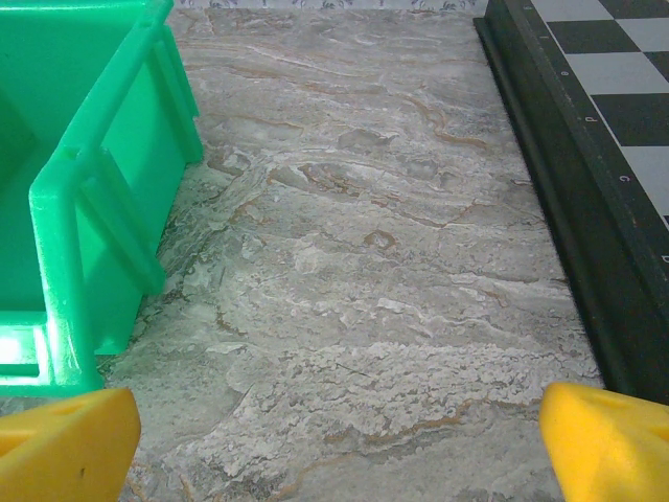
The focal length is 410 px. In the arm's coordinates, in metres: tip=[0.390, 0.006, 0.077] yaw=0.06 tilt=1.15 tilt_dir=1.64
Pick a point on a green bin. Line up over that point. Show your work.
Green bin: at (98, 133)
Where the gripper would land: (346, 468)
Gap right in the image: about -0.077 m
Gap up in the image: about 0.085 m
Image right, in the arm's axes = (cos(yaw), sin(yaw)) = (cos(0.06), sin(0.06)) = (0.998, 0.060)
Image up, in the arm's axes = (-sin(yaw), cos(yaw)) = (-0.060, 0.998)
Move = gap right * image right + gap up * image up = -0.077 * (0.998, 0.060) + 0.085 * (-0.060, 0.998) = (-0.082, 0.080) m
New position = tip + move = (0.390, 0.006) + (-0.082, 0.080) = (0.308, 0.086) m
Distance to move = sqrt((-0.082)^2 + 0.080^2) = 0.115 m
Already lined up (within 0.02 m)? 0.115 >= 0.02, so no
